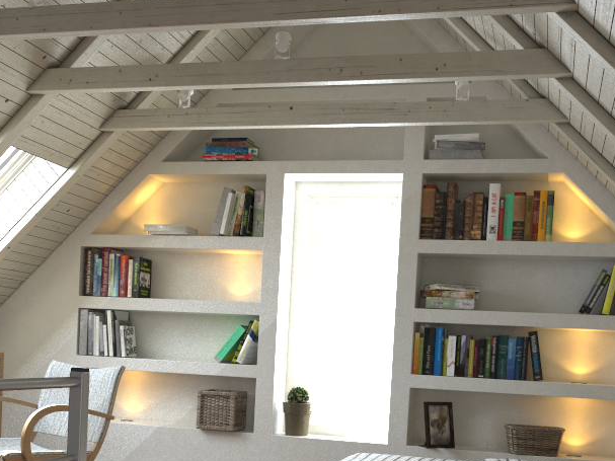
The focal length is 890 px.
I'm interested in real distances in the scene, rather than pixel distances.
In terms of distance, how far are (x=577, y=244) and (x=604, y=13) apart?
1874 millimetres

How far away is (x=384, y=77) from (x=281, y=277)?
4.93 ft

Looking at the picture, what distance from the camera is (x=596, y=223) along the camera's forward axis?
4.38m

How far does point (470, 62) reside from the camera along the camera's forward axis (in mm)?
3279

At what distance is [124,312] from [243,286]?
0.69 m

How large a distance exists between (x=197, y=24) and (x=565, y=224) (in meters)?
2.27

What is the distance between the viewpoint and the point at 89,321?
4.81m

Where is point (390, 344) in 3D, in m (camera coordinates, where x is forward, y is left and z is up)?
(4.55, -0.43, -0.58)

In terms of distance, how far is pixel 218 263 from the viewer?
4.86 metres

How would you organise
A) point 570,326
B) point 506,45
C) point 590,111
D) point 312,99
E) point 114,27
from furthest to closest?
point 312,99, point 570,326, point 506,45, point 590,111, point 114,27

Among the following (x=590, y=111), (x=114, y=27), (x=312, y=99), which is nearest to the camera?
(x=114, y=27)

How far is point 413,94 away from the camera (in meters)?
4.49

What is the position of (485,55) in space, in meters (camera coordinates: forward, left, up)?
(3.27, -0.62, 0.60)

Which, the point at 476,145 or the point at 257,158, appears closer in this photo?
the point at 476,145

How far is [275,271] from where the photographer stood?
14.9ft

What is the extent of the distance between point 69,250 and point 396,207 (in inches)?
69.9

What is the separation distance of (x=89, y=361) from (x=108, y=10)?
7.56 ft

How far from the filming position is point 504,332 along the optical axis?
441cm

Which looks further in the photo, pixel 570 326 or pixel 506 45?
pixel 570 326

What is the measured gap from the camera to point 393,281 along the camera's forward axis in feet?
15.1

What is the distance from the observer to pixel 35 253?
188 inches

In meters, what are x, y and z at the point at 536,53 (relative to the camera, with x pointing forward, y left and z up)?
(3.22, -0.78, 0.59)

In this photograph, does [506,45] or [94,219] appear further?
[94,219]
